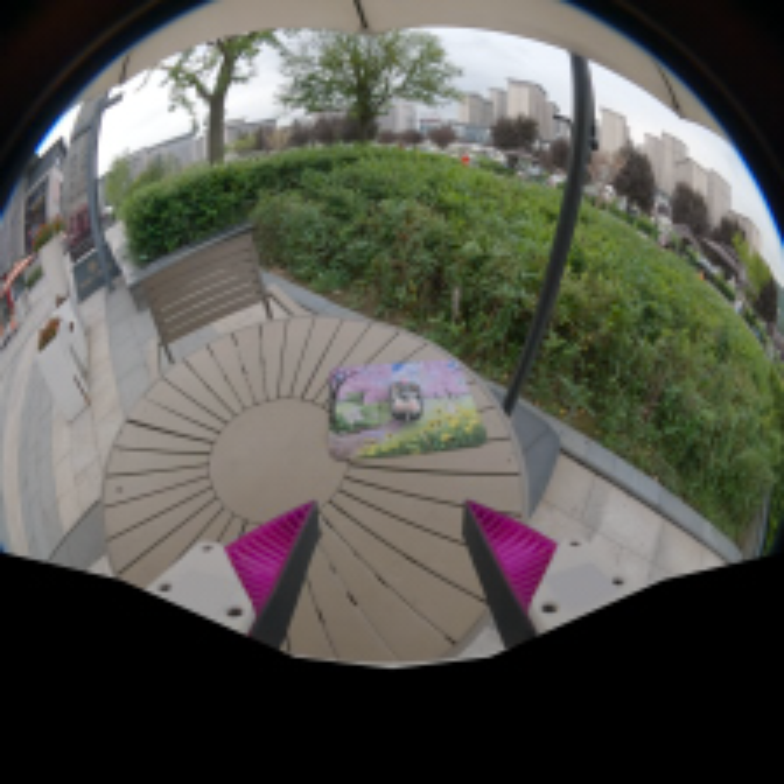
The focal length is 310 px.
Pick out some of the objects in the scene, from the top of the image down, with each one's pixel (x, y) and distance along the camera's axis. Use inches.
brown slatted chair: [208, 281]; 39.0 in
colorful floral placemat: [425, 407]; 22.4 in

